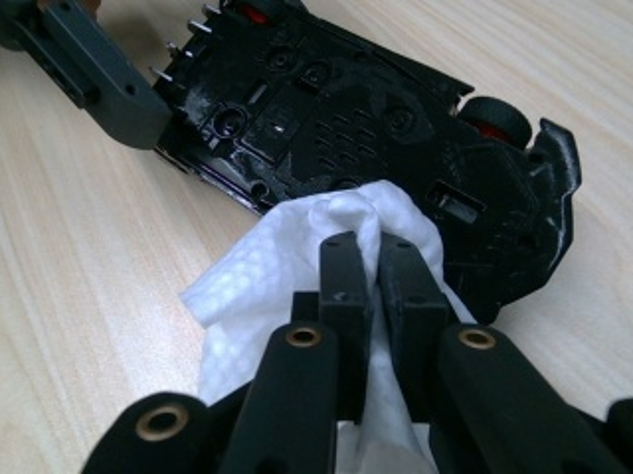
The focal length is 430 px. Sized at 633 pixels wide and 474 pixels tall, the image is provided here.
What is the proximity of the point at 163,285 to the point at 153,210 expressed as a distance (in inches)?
1.31

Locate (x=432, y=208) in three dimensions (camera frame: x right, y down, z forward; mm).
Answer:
(32, -8, 117)

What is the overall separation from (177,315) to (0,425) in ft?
0.203

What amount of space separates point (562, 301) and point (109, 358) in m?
0.142

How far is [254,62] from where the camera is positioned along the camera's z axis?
13.9 centimetres

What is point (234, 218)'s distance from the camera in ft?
0.519

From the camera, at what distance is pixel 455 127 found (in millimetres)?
120

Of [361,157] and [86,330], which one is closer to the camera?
[361,157]

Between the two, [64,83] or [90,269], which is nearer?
[64,83]

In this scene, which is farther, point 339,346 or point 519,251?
point 519,251

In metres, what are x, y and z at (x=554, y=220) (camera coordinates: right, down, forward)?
(0.061, -0.004, 0.110)

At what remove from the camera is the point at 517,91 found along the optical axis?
167 mm

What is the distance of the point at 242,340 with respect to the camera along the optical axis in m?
0.092

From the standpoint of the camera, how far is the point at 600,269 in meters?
0.129

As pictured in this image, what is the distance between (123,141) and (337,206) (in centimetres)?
8.0

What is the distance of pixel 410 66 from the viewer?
12.8 centimetres

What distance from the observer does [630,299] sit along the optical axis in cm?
12.3
